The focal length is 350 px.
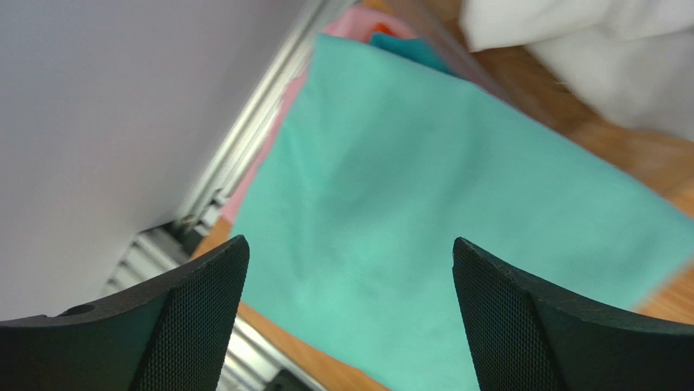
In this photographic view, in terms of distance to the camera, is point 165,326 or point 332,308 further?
point 332,308

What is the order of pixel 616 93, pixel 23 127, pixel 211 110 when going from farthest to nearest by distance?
pixel 211 110, pixel 616 93, pixel 23 127

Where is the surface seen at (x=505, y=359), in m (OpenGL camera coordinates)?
(0.043, -0.044, -0.097)

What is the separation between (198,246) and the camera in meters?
0.380

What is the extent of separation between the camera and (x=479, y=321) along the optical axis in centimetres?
11.6

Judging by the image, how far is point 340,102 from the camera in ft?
0.726

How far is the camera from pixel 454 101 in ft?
0.678

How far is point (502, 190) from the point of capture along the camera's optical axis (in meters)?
0.207

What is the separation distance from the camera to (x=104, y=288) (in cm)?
41.0

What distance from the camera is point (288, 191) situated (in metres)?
0.250

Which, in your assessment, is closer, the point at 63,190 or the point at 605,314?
the point at 605,314

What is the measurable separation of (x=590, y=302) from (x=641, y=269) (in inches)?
5.73

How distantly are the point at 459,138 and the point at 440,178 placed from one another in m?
0.026

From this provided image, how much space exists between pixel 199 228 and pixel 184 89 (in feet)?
0.538

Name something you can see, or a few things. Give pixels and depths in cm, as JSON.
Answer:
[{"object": "green shirt", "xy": [423, 188], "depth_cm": 22.0}]

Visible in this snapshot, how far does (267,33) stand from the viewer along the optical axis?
30.7cm

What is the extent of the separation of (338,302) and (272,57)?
0.238m

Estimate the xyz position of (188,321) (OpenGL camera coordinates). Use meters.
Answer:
(-0.043, -0.032, -0.093)
